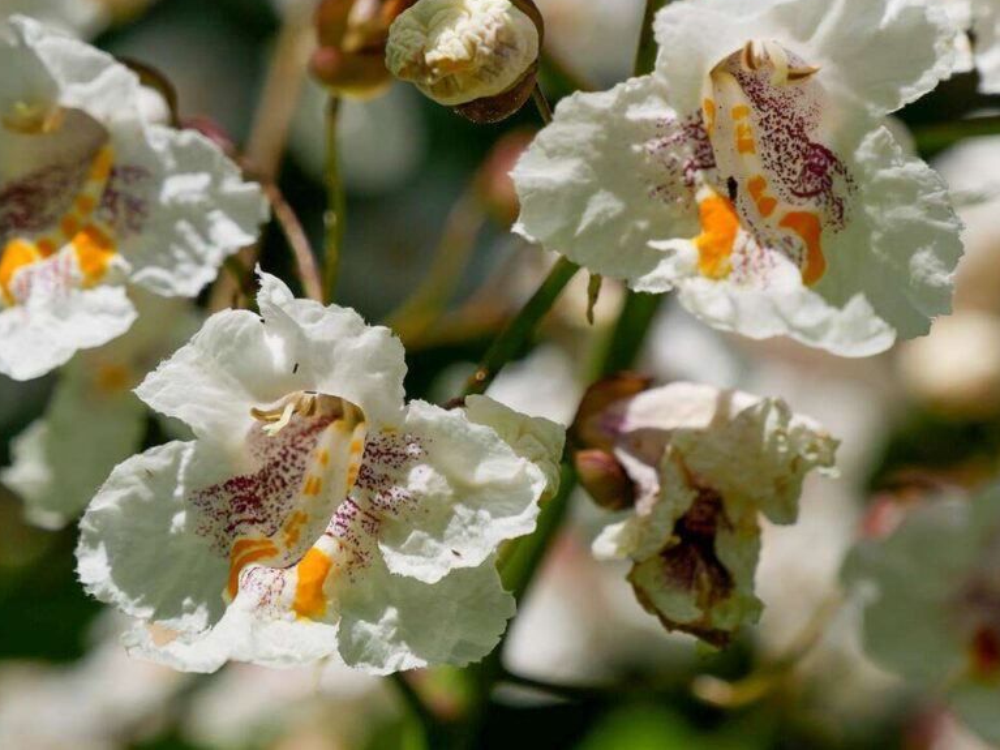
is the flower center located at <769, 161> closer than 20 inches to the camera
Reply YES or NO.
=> YES
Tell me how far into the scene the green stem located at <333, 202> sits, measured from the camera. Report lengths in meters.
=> 0.279 meters
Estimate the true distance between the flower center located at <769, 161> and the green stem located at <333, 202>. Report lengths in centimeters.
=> 4.9 centimeters
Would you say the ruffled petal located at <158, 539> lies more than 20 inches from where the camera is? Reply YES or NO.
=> NO
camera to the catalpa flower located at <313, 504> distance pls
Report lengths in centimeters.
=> 25.3 centimeters
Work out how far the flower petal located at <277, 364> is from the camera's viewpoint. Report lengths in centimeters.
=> 24.9 centimeters
